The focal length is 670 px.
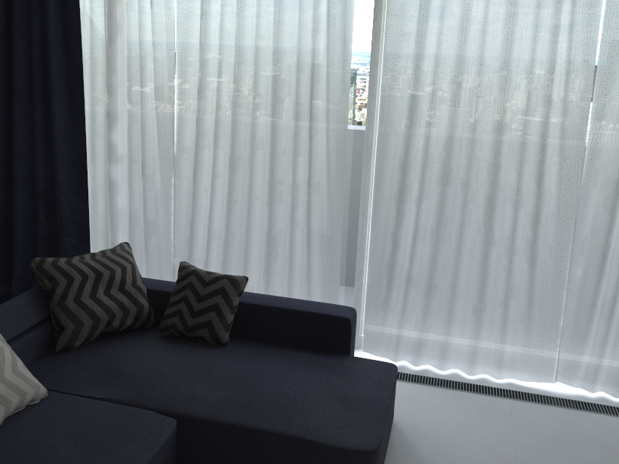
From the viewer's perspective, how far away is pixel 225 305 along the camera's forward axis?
11.5ft

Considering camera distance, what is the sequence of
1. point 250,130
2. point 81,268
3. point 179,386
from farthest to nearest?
point 250,130 → point 81,268 → point 179,386

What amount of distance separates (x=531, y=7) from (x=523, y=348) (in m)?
1.91

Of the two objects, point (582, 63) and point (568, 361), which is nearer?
point (582, 63)

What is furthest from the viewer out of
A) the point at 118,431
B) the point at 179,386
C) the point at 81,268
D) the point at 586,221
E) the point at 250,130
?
the point at 250,130

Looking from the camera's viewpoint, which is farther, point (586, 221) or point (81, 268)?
point (586, 221)

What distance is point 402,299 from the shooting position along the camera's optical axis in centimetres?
404

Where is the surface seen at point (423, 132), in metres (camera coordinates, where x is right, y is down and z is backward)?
(0.65, -0.57, -3.81)

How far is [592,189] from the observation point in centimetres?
366

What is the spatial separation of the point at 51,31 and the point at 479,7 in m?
2.60

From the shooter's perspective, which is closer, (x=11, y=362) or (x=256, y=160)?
(x=11, y=362)

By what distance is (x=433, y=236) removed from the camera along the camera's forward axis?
389 centimetres

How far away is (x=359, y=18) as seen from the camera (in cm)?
385

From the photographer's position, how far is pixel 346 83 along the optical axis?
385cm

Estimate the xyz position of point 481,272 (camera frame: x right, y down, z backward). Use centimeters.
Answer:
(98, 23, -387)

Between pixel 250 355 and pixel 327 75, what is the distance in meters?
1.65

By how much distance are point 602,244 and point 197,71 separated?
2548mm

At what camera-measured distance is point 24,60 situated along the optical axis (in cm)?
421

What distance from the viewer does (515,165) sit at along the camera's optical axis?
3725mm

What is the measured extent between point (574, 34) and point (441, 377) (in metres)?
2.06

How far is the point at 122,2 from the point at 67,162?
43.4 inches

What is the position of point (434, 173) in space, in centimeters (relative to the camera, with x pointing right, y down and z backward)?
(72, -34, -386)

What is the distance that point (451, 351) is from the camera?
4.06m
